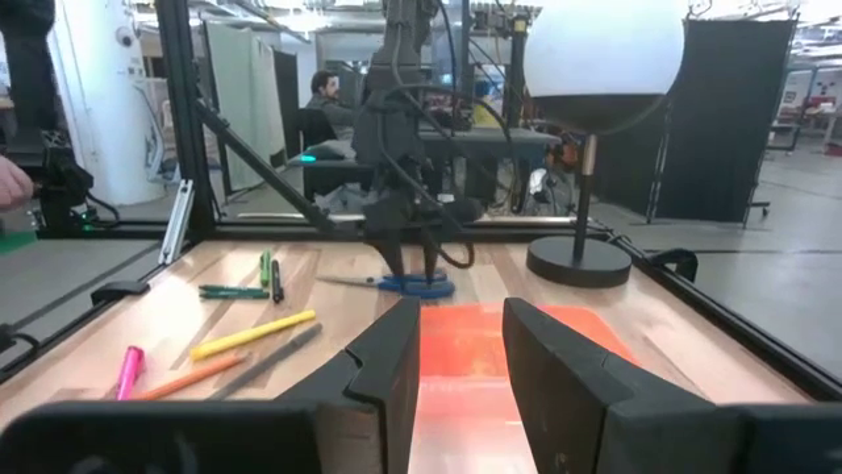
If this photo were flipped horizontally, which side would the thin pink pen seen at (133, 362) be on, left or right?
Right.
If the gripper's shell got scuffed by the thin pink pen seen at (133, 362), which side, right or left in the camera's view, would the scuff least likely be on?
Right.
